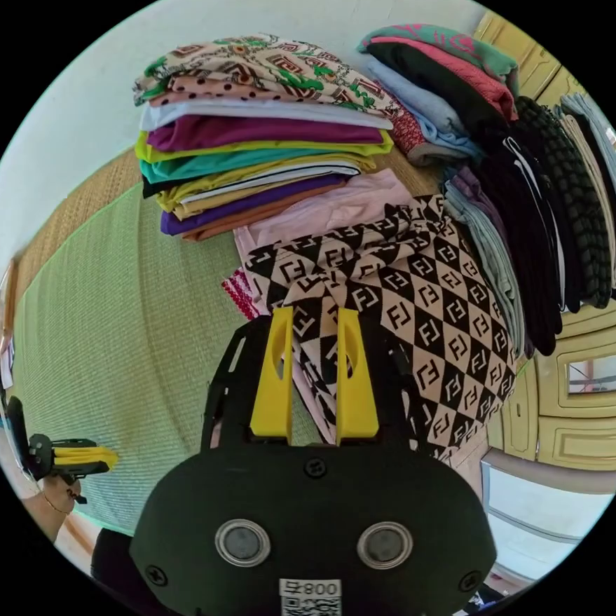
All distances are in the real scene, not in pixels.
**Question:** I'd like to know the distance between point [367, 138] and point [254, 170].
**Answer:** 6.8 inches.

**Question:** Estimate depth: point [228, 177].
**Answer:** 9.3 inches.

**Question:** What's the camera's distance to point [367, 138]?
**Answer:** 8.7 inches.

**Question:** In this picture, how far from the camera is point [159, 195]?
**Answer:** 8.4 inches.

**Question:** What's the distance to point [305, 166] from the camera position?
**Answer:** 10.5 inches.

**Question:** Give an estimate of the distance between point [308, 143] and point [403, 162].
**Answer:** 15.2 inches.

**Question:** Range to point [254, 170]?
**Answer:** 9.7 inches.

